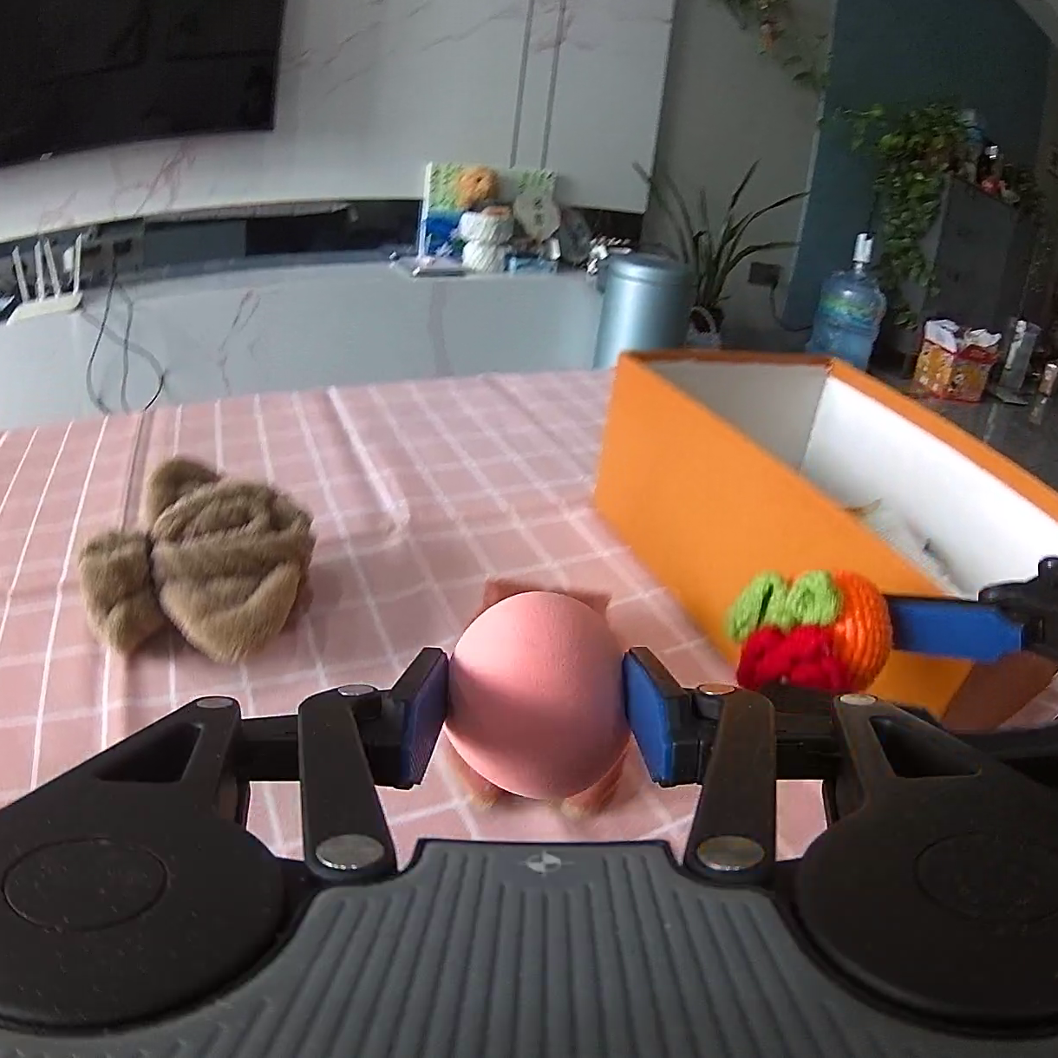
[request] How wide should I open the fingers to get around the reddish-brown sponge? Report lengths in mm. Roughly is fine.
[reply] Around 34 mm
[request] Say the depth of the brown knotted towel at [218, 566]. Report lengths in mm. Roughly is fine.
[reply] Around 286 mm
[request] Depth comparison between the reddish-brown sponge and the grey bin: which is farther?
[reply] The grey bin
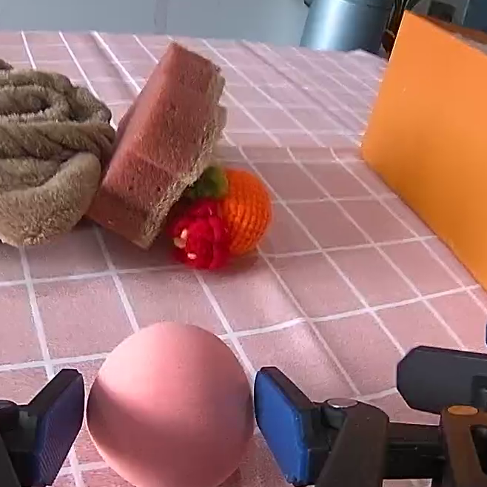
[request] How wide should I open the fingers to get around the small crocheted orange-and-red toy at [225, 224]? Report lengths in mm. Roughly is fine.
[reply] Around 41 mm
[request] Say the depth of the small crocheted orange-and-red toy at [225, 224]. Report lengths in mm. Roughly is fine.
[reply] Around 242 mm
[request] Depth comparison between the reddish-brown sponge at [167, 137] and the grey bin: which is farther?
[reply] The grey bin
